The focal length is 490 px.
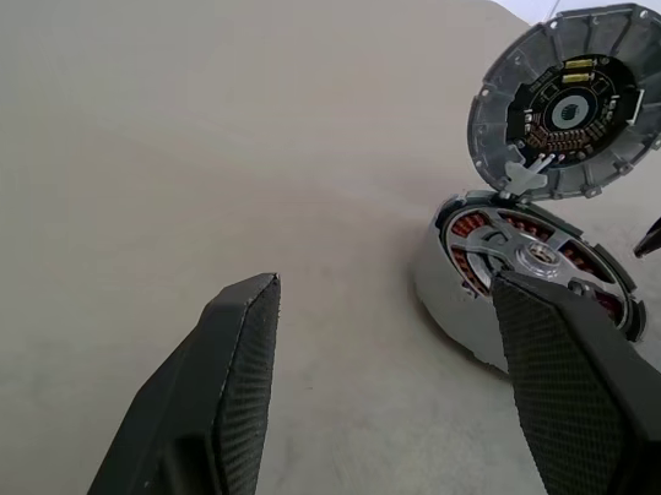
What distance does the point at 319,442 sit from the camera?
156mm

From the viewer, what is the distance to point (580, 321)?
2.94 inches

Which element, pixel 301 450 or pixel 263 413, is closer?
pixel 263 413

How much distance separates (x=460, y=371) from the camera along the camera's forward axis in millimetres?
194

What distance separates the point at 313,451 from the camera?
6.05 inches

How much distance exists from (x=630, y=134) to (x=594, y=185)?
28 millimetres

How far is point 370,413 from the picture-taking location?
169 mm

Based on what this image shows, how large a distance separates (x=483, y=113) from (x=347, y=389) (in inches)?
5.25

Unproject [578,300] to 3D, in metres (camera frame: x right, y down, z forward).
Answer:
(0.042, 0.009, 0.081)

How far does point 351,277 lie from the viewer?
0.711ft

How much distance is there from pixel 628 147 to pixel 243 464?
0.712 ft

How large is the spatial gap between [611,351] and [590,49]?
0.17 meters

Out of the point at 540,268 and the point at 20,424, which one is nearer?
the point at 20,424

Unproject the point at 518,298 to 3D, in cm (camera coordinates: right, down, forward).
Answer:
(3.6, 1.0, 9.2)

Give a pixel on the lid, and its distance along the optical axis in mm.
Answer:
(578, 92), 204 mm

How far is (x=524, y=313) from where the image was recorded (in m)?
0.09

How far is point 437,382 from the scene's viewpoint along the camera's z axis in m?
0.19

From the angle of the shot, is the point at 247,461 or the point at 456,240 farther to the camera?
the point at 456,240
